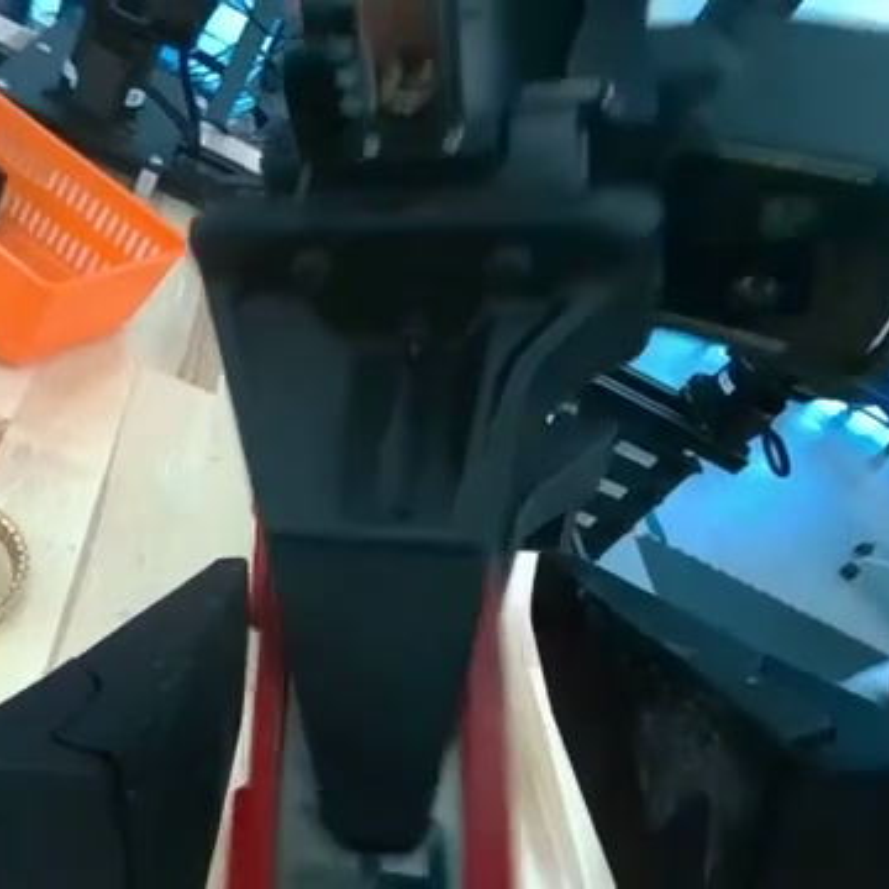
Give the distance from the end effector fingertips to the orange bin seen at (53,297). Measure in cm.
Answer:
I estimate 26.9 cm.
